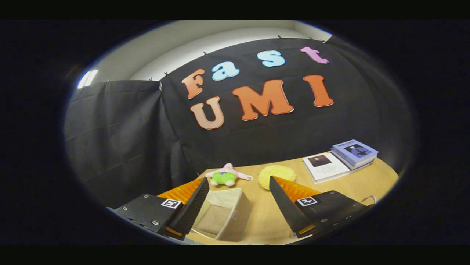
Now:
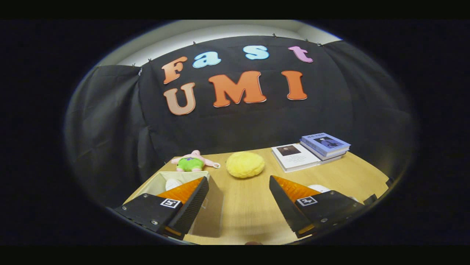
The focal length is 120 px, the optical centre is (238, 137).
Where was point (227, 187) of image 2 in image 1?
[257, 199]
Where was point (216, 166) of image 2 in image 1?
[248, 179]
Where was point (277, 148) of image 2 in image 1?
[308, 158]
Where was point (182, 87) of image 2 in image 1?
[207, 102]
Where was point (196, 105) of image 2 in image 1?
[224, 119]
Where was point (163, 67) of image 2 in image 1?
[183, 81]
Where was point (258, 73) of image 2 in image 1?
[281, 82]
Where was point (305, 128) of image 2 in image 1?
[336, 136]
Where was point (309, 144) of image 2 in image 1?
[340, 154]
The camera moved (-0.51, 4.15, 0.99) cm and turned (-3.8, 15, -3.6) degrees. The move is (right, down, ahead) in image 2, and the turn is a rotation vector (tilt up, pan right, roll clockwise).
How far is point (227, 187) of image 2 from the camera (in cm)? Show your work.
In image 1: (257, 199)
Lens distortion: too large to triangulate
Depth by eye: about 43.5 cm
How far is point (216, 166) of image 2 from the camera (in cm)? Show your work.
In image 1: (248, 179)
Lens distortion: too large to triangulate
Depth by eye: about 60.8 cm
